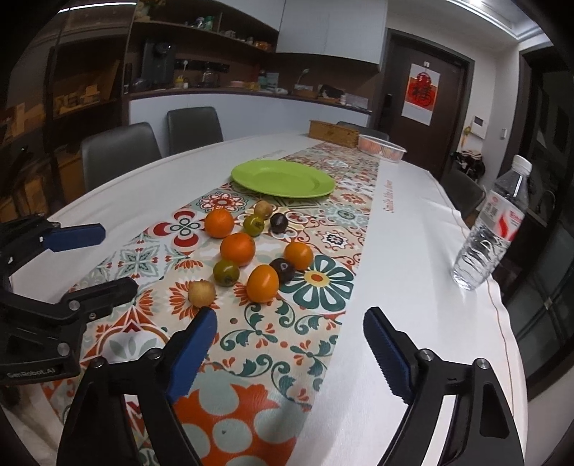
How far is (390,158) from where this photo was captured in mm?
955

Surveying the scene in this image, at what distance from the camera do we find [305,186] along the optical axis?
45.6cm

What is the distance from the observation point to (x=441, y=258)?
325 mm

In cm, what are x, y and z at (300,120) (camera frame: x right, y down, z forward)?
(10.1, -123.3, 190.4)

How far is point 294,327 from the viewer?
19.4cm

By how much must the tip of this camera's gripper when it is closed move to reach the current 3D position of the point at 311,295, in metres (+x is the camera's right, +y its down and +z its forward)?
(0.021, 0.014, 0.099)

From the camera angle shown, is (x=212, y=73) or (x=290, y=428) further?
(x=212, y=73)

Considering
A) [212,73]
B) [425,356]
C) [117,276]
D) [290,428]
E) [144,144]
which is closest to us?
[425,356]

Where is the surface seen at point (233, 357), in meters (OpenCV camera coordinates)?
(-0.047, 0.091, 0.162)

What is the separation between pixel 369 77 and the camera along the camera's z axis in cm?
162.5

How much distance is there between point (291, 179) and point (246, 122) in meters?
1.412

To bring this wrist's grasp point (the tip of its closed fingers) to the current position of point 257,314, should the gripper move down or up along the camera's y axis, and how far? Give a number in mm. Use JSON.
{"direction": "down", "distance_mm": 27}

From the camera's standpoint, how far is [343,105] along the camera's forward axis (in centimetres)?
172.5

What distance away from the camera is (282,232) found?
12.33 inches

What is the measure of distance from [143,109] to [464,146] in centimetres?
265.7

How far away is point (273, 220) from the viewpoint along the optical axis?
30.4 centimetres

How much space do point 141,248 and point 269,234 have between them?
0.179 metres

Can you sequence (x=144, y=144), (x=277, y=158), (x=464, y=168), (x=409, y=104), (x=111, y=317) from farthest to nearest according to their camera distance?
(x=409, y=104) > (x=464, y=168) > (x=144, y=144) > (x=277, y=158) > (x=111, y=317)

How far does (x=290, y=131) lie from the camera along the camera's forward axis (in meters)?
1.174

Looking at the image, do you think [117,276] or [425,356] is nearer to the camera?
[425,356]

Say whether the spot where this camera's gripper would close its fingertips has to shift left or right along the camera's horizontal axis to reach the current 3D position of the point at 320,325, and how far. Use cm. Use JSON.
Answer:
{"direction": "right", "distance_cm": 2.8}

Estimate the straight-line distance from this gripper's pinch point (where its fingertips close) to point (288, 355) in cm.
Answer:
6.9

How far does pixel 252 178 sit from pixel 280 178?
0.064 metres

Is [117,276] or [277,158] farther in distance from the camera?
[277,158]

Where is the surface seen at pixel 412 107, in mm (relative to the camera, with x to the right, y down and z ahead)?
(1304, -1489, 1746)

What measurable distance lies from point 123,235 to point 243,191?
236mm

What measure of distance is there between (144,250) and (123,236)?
0.201 ft
